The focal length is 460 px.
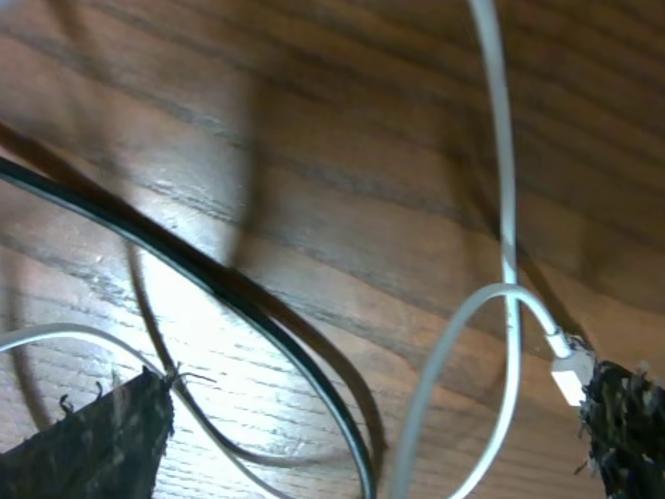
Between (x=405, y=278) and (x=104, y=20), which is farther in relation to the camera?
(x=405, y=278)

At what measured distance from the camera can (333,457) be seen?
14.1cm

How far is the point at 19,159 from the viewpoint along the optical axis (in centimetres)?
11.0

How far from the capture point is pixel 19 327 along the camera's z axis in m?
0.126

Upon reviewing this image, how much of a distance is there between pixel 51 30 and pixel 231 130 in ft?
0.136

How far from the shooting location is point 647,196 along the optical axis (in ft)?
0.364

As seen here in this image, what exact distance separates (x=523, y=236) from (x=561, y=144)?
0.080 ft

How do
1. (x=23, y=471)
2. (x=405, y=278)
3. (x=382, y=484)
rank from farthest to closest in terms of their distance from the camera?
(x=382, y=484), (x=405, y=278), (x=23, y=471)

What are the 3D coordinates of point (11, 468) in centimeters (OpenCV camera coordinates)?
(-4.5, 3.1, 6.8)

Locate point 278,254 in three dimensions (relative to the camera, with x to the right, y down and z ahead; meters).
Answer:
(-0.013, 0.001, 0.118)

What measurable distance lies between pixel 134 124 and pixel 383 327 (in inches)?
3.12

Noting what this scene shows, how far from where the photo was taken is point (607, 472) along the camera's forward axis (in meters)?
0.084

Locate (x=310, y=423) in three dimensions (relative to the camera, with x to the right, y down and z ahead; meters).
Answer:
(-0.006, 0.052, 0.137)

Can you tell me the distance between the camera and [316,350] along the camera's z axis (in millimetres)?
128

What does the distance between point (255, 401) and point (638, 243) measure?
4.52 inches

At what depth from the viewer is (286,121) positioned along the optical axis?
0.106 meters

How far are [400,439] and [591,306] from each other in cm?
6.8

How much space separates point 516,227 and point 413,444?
74mm

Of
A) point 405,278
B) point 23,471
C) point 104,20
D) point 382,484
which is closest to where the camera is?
point 23,471

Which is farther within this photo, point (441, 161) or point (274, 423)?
point (274, 423)

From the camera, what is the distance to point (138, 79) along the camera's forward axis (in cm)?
10.3

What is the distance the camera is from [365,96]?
104mm

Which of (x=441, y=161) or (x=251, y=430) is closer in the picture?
(x=441, y=161)
